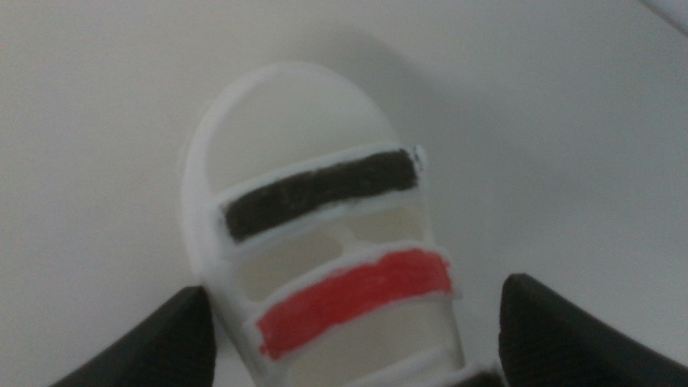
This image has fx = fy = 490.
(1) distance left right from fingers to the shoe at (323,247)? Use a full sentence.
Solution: Measured left/right from the fingertips, the shoe at (323,247) sits 0.009 meters left.
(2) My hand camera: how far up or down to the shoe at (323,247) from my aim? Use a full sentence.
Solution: Viewed through the wrist-mounted camera, the shoe at (323,247) is displaced vertically from the gripper's boresight by 0.024 meters up.
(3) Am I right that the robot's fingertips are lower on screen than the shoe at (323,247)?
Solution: Yes.
